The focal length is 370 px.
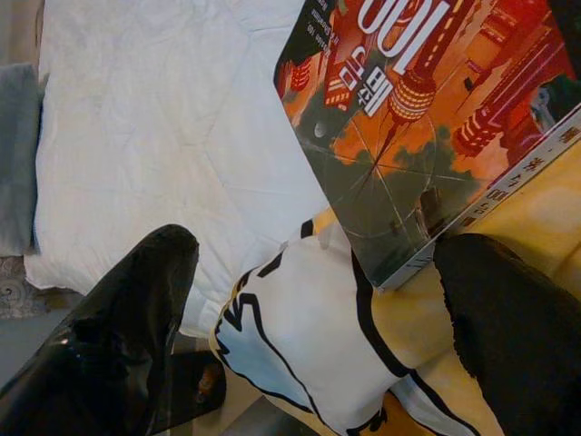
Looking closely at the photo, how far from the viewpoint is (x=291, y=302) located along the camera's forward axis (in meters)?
0.161

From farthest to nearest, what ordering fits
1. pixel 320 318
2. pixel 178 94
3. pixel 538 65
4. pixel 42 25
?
pixel 42 25, pixel 178 94, pixel 320 318, pixel 538 65

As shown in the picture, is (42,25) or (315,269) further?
(42,25)

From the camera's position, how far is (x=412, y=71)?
0.377 feet

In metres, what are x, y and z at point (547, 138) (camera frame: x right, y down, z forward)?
(0.059, -0.017, 0.083)

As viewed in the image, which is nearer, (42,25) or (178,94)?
(178,94)

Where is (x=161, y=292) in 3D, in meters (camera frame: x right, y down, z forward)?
(-0.026, 0.016, 0.077)

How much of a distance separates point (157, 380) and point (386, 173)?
9.1 centimetres

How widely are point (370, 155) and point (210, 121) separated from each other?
17.9 cm

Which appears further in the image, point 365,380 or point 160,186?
point 160,186

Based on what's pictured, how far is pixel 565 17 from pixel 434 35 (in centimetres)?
3.5

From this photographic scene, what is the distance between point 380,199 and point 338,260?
36mm

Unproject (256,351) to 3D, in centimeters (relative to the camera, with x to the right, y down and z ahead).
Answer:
(-1.6, 7.0, 18.7)

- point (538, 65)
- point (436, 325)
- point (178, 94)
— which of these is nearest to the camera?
point (538, 65)

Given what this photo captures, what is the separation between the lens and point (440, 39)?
0.346 feet

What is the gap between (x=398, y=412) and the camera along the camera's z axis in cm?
17.4

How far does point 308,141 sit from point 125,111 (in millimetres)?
337

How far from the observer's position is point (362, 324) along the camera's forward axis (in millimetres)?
131

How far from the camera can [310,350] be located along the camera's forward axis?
0.497 ft

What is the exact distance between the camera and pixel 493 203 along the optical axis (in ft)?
0.326

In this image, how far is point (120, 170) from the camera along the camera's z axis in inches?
17.22

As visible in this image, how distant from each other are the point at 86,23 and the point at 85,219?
1.070 ft

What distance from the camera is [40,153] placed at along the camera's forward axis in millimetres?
784
